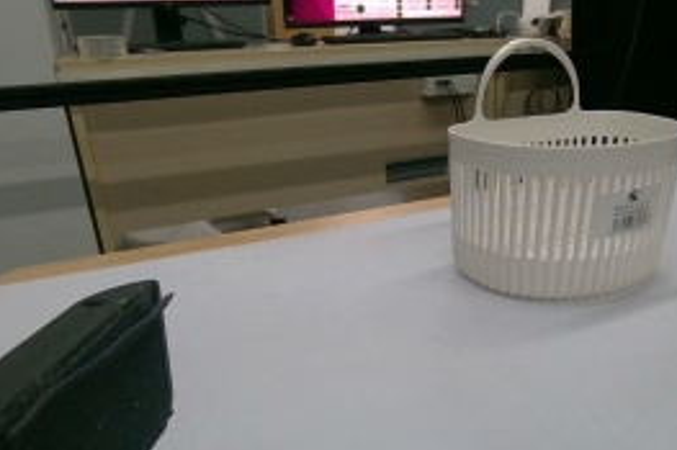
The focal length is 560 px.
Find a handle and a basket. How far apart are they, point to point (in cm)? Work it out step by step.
Handle: pixel (526, 42), depth ≈ 39.9 cm
Basket: pixel (562, 178), depth ≈ 32.3 cm
Gap in the image plane ≈ 11.0 cm
Depth gap = 39.9 - 32.3 = 7.6 cm
Total distance = √(gap in the image plane² + depth gap²) = √(11.0² + 7.6²) = 13.4 cm
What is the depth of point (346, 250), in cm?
46.0
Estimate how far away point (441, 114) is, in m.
1.681
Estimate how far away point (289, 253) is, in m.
0.460
